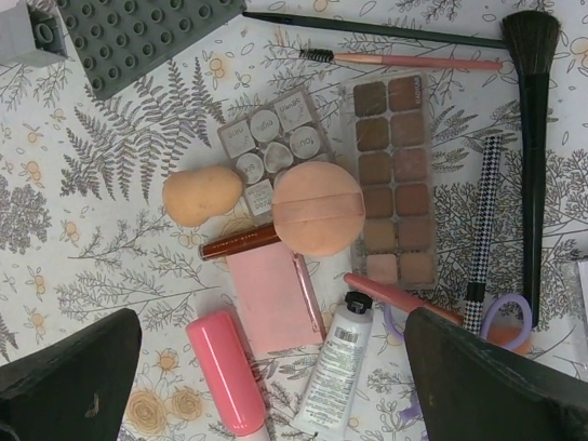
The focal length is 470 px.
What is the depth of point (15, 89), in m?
0.38
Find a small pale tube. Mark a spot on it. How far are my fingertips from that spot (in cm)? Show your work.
Where the fingertips would meet: pixel (272, 315), depth ≈ 14.9 cm
Small pale tube: pixel (336, 364), depth ≈ 30.7 cm
Ahead = object depth - fingertip depth = 30.7 - 14.9 = 15.8 cm
Right of the fingertips ≈ 4.2 cm
Down from the fingertips ≈ 5.2 cm
Straight-line distance = √(ahead² + right² + down²) = √(15.8² + 4.2² + 5.2²) = 17.2 cm
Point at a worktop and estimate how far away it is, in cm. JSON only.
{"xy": [28, 123], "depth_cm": 37.7}
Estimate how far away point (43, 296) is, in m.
0.41
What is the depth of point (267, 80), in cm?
30.7
